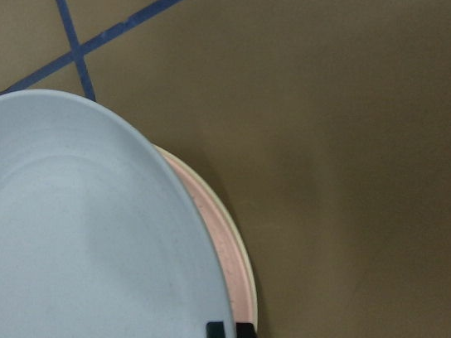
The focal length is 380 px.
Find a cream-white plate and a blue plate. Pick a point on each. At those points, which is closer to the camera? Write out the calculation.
Cream-white plate: pixel (246, 276), depth ≈ 25.3 cm
Blue plate: pixel (56, 230), depth ≈ 20.0 cm
Depths: 20.0 < 25.3
Closer: blue plate
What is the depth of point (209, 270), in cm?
16.5
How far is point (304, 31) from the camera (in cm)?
25.2
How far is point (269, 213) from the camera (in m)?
0.266
